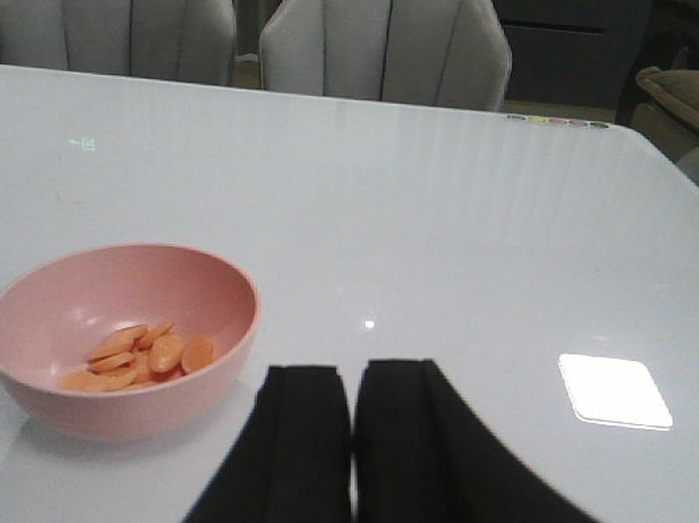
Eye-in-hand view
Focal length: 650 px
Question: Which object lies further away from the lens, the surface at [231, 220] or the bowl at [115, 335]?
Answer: the surface at [231, 220]

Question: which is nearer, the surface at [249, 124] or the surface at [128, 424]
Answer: the surface at [128, 424]

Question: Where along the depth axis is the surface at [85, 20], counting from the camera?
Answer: about 131.1 centimetres

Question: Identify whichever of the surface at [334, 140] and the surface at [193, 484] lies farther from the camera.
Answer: the surface at [334, 140]

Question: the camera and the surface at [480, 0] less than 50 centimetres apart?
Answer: no

